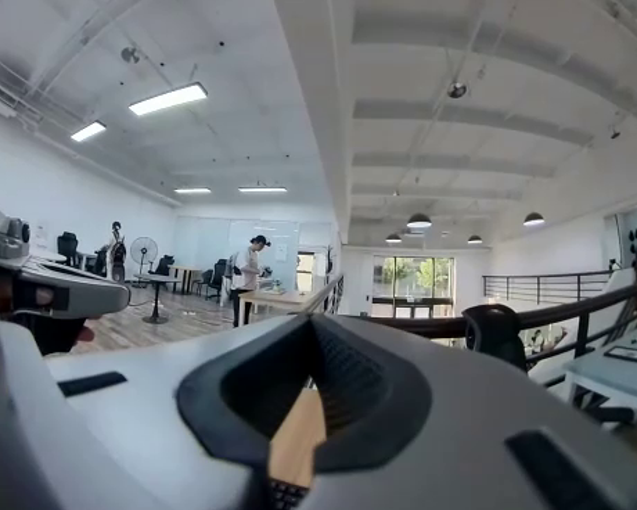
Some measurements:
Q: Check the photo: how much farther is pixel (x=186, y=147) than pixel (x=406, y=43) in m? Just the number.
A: 2.58
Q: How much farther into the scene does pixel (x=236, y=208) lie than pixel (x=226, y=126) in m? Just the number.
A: 2.52
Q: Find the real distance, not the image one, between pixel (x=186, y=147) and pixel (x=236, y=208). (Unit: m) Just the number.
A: 2.29
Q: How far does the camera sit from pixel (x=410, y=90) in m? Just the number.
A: 2.30
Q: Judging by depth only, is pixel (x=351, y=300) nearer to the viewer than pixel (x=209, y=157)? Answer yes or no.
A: no
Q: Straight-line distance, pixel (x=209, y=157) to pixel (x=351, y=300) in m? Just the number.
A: 6.51
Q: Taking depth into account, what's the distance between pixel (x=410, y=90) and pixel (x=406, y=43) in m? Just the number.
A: 1.06
